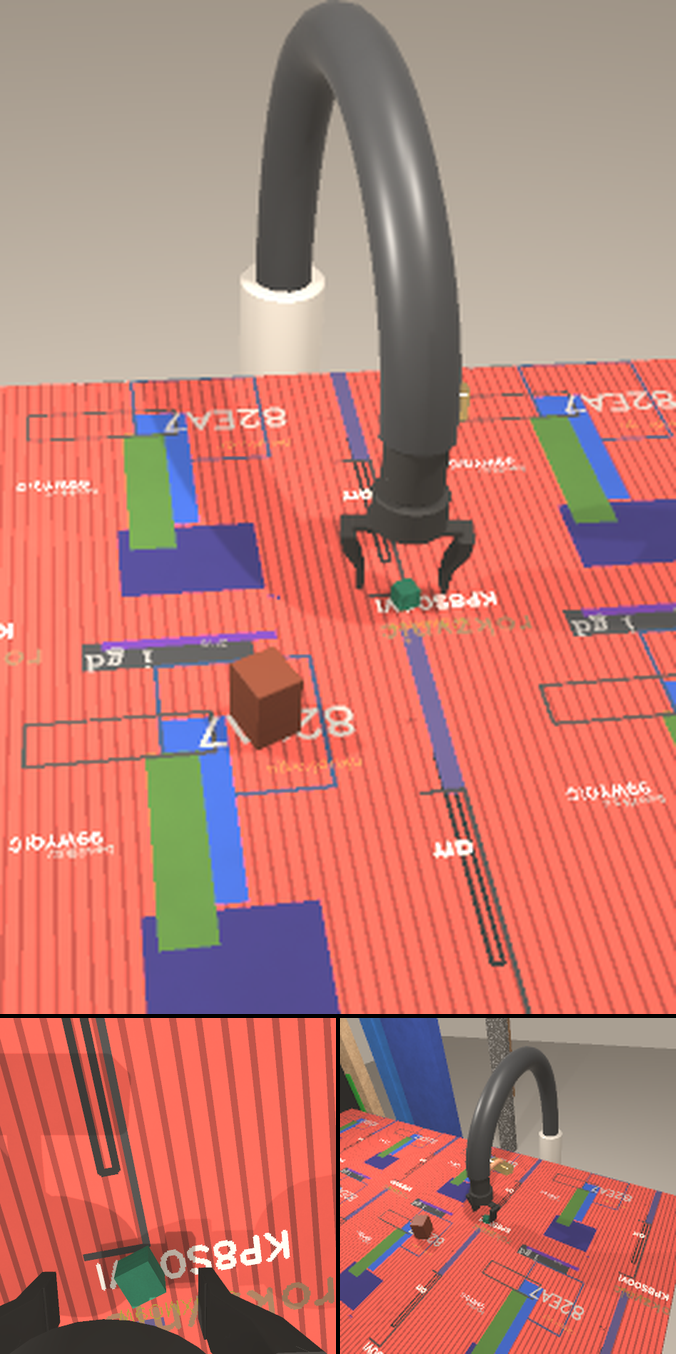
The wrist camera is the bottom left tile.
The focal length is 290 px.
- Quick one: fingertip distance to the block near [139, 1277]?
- 0.9 cm
